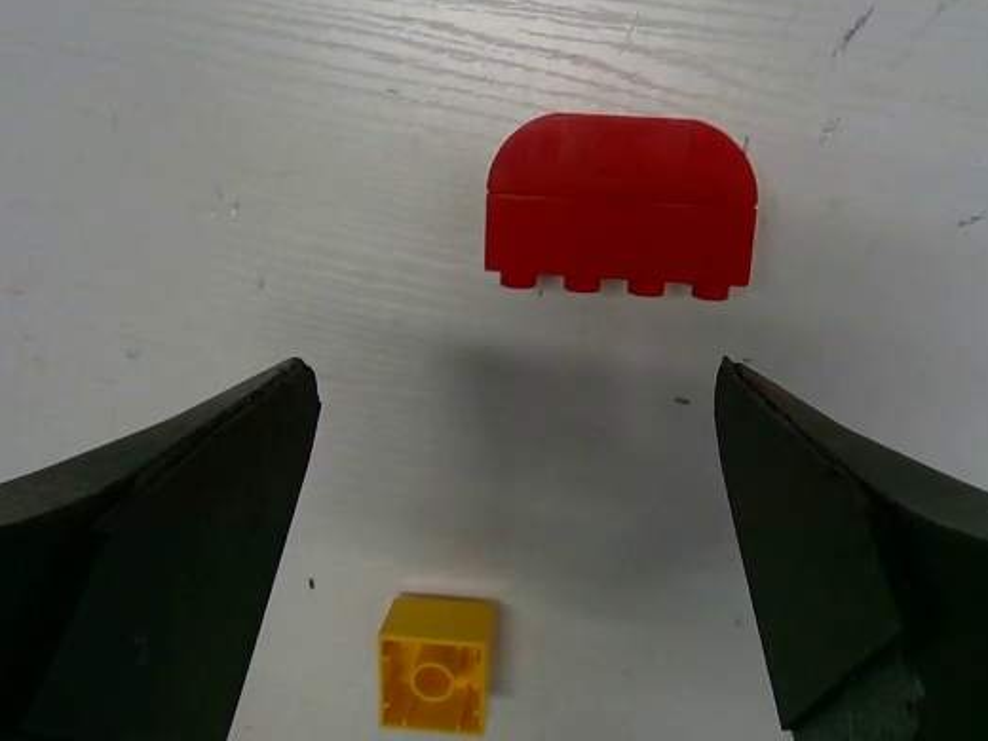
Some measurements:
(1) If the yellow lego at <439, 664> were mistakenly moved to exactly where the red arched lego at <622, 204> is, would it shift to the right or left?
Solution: right
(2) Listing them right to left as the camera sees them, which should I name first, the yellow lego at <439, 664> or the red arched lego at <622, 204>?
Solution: the red arched lego
